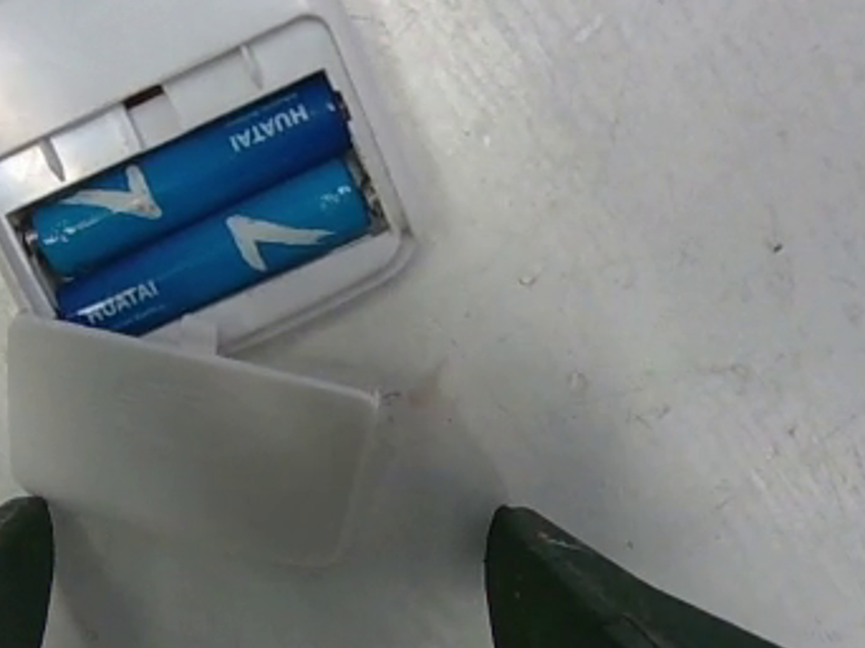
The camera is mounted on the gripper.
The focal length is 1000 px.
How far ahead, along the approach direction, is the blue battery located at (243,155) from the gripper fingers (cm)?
2.3 cm
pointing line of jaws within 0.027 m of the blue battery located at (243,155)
no
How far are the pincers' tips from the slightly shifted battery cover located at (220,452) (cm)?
2.2 cm
